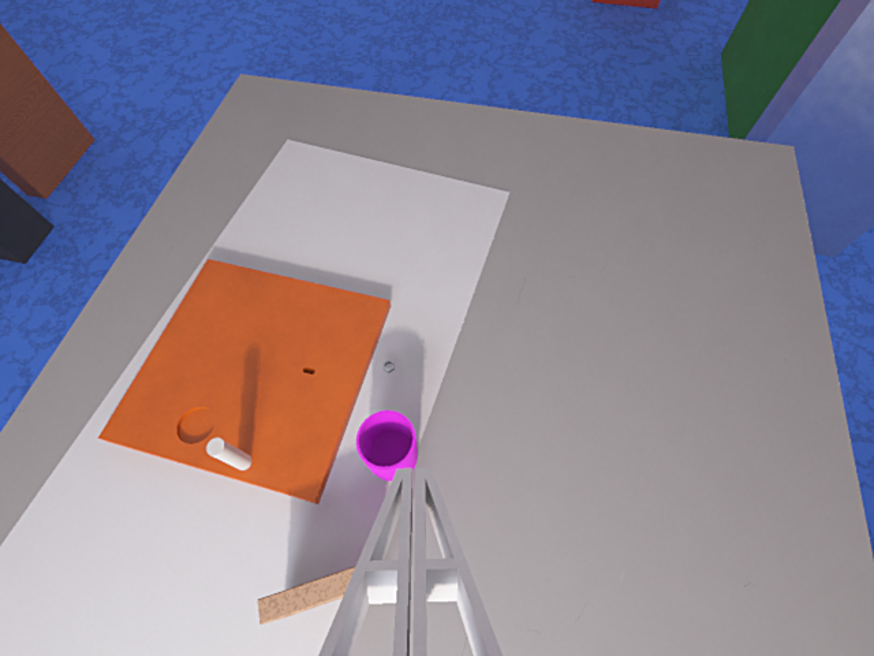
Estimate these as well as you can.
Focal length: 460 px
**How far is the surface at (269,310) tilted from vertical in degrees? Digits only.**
90

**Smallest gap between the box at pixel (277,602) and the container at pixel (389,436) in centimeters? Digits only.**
6

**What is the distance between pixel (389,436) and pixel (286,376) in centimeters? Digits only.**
10

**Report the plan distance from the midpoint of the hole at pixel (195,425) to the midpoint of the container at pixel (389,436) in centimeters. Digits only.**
16

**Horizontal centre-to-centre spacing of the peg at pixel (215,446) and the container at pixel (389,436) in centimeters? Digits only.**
11

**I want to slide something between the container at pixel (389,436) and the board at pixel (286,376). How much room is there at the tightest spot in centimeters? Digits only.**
2

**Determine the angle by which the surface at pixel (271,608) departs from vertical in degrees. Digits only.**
90

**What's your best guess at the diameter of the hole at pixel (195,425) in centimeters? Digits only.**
3

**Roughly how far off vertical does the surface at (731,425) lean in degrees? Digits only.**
90

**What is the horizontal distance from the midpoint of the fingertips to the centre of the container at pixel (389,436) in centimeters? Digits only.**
7

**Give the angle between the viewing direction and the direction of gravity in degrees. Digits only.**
28

